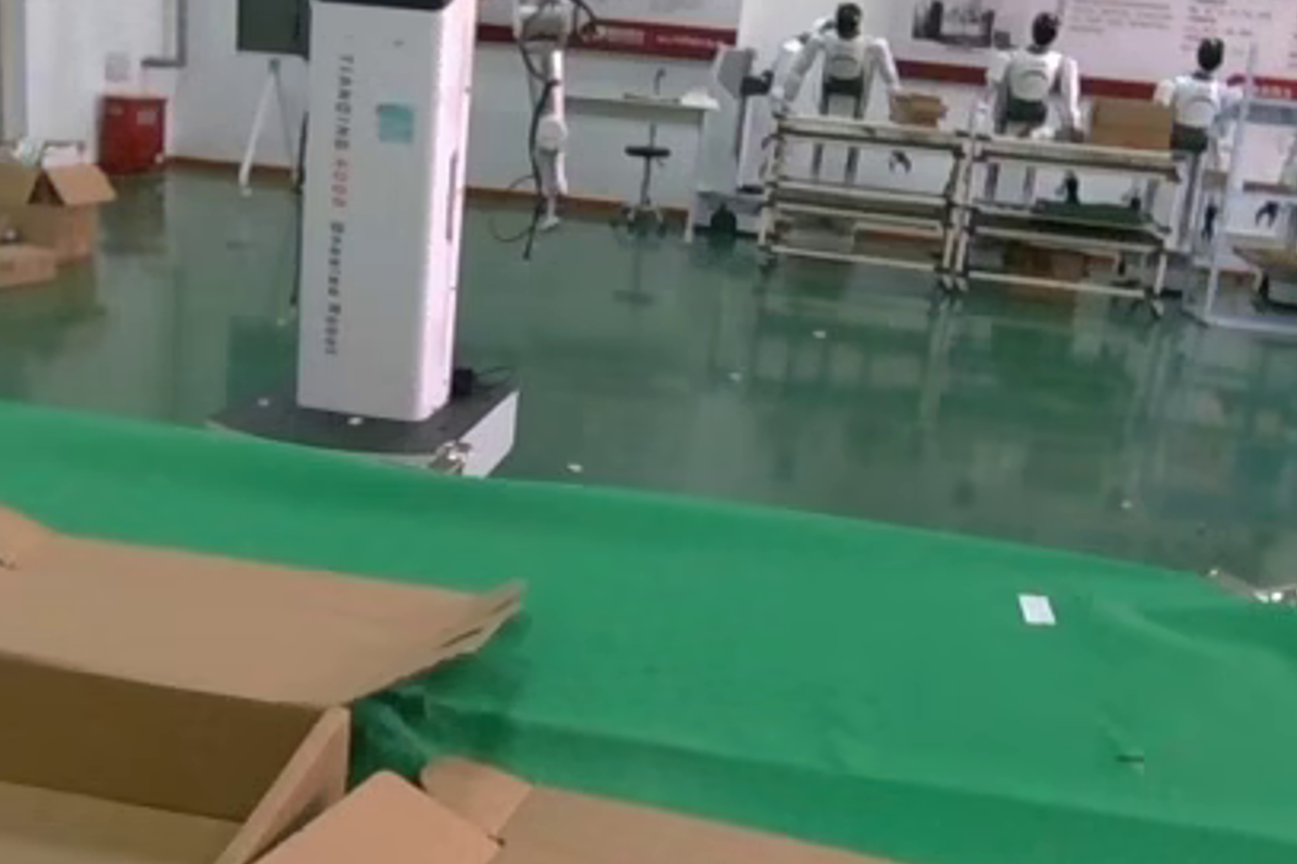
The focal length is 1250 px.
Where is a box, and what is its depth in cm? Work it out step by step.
Pixel: (1126, 122)
Edges: (1088, 125), (1171, 125)
Size in pixels = 1171 - 1088 = 83 px
Real size ≈ 35.1 cm
Distance from the camera = focal length · real size / size in pixels = 1250 · 35.1 / 83 = 528.6 cm
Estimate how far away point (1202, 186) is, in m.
5.595
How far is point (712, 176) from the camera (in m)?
6.257
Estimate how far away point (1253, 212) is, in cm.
559.6
